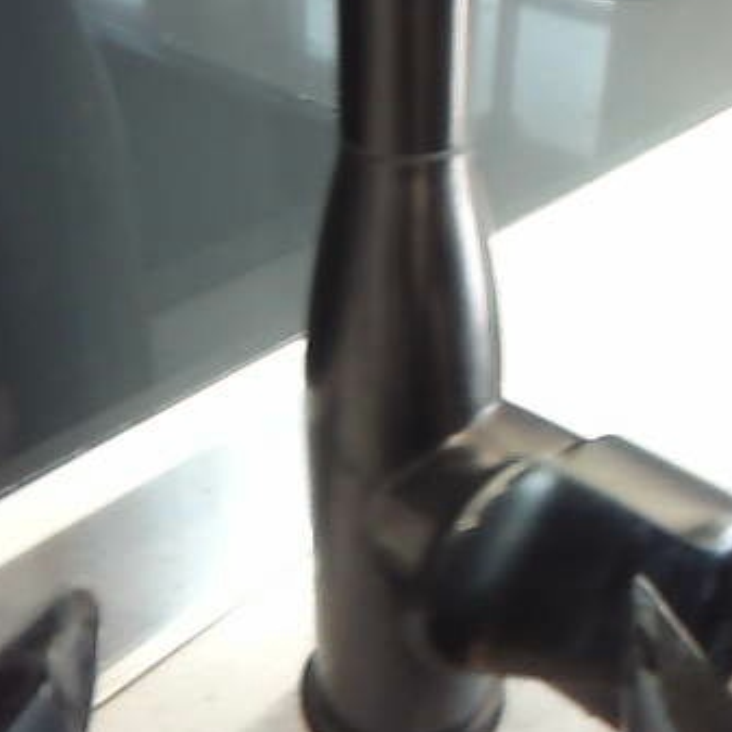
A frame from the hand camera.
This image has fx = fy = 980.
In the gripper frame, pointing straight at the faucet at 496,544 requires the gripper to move down.
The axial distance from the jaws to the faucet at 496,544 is 1.9 in.
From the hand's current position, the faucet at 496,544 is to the right.
